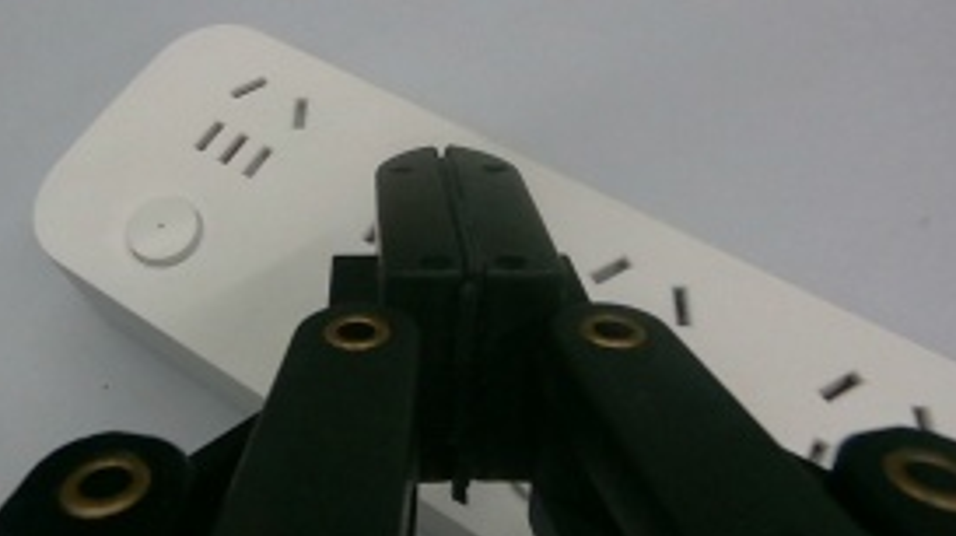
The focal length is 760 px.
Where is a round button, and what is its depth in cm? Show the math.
Position in the image: (162, 229)
Edges: (127, 231), (201, 231)
Apparent span = 201 − 127 = 74 px
Real span ≈ 1.5 cm
Depth = focal length × real span / apparent span = 760 × 1.5 / 74 = 15.4 cm
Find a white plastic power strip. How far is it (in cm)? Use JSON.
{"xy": [204, 201], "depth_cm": 15.2}
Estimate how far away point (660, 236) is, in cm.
14.2
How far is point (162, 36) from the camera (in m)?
0.21
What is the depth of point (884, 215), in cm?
17.4
